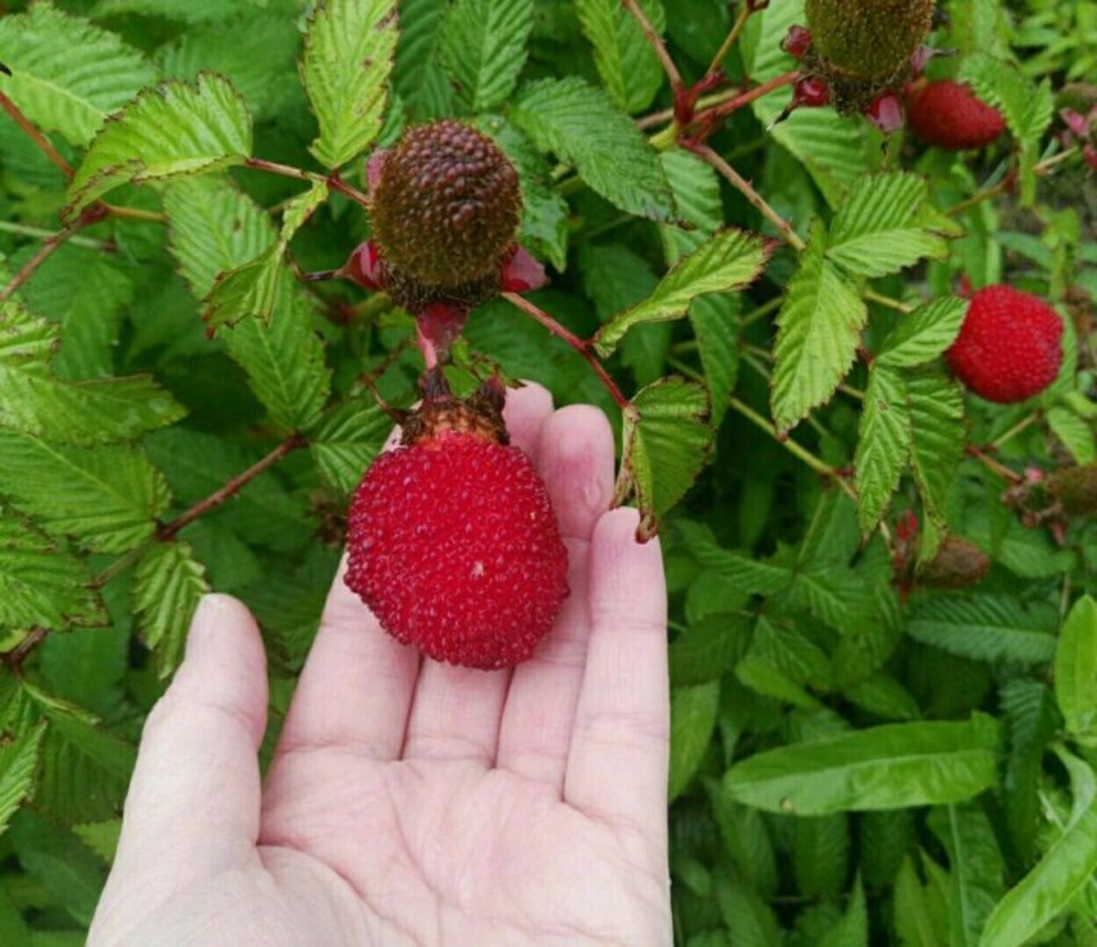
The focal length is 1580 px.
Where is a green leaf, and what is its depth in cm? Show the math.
Position in the image: (870, 768)
Endpoints: (727, 786), (995, 752)
Apparent size = sqrt((995 - 727)^2 + (786 - 752)^2) = 270 px
Physical size: about 6.6 cm
Depth = focal length * physical size / apparent size = 1580 * 6.6 / 270 = 38.6 cm
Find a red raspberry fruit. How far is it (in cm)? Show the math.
Position in the image: (456, 542)
Endpoints: (419, 411), (495, 667)
Apparent size = sqrt((495 - 419)^2 + (667 - 411)^2) = 267 px
Physical size: about 4.8 cm
Depth = focal length * physical size / apparent size = 1580 * 4.8 / 267 = 28.4 cm
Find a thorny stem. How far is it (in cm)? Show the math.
Position in the image: (572, 343)
Endpoints: (505, 293), (628, 401)
Apparent size = sqrt((628 - 505)^2 + (401 - 293)^2) = 164 px
Physical size: about 2.9 cm
Depth = focal length * physical size / apparent size = 1580 * 2.9 / 164 = 27.9 cm
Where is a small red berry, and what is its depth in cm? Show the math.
Position in the image: (1007, 344)
Endpoints: (989, 399), (1026, 293)
Apparent size = sqrt((1026 - 989)^2 + (399 - 293)^2) = 112 px
Physical size: about 2.6 cm
Depth = focal length * physical size / apparent size = 1580 * 2.6 / 112 = 36.7 cm
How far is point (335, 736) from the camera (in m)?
0.322
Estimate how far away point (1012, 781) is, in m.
0.395
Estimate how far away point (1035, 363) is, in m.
0.368
